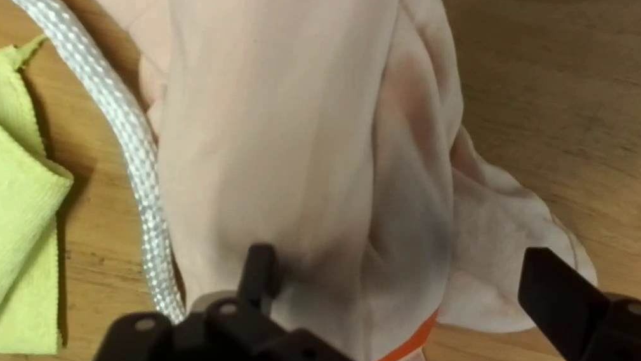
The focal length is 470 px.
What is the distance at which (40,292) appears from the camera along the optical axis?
0.228m

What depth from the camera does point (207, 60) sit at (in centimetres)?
15.8

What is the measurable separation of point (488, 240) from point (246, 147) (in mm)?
114

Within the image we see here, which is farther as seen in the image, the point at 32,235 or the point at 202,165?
the point at 32,235

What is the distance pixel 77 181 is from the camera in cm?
22.0

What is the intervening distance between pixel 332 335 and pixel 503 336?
0.122 meters

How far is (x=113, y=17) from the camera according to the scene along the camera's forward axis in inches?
7.59

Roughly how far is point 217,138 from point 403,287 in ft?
0.278

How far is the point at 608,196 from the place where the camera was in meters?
0.213

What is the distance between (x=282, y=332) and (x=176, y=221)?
8.6 centimetres

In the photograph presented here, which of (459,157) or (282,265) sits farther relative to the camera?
(459,157)

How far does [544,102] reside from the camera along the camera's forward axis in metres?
0.201

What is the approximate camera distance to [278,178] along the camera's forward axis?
0.156 m

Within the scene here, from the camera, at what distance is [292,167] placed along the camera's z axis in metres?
0.156

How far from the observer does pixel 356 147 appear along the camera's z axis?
155 mm

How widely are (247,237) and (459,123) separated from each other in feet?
0.310

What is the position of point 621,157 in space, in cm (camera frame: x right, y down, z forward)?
(13.1, -1.0, 20.7)

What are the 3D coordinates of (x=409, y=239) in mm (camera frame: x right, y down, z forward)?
(32, 21, 166)

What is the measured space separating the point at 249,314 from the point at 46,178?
0.131m

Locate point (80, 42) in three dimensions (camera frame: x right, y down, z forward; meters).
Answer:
(-0.097, -0.056, 0.189)

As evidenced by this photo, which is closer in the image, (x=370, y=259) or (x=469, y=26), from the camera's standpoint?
(x=370, y=259)
